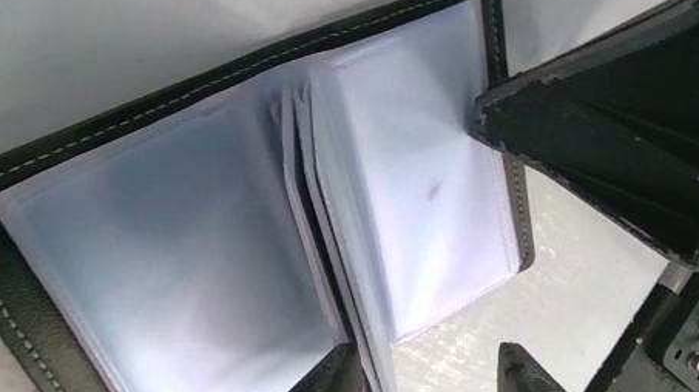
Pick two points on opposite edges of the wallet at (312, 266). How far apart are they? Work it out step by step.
Actual size: about 16.0 cm
Opposite edges: (34, 379), (523, 181)
Size in pixels = sqrt((523 - 34)^2 + (379 - 181)^2) = 528 px
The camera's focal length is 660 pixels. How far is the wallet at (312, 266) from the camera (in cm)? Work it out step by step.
Distance from the camera = focal length * actual size / size in pixels = 660 * 16.0 / 528 = 20.0 cm
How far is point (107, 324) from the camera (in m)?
0.17
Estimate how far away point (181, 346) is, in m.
0.18
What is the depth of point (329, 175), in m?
0.18
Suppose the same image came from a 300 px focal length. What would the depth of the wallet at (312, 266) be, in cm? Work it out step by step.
Distance from the camera = focal length * actual size / size in pixels = 300 * 16.0 / 528 = 9.1 cm
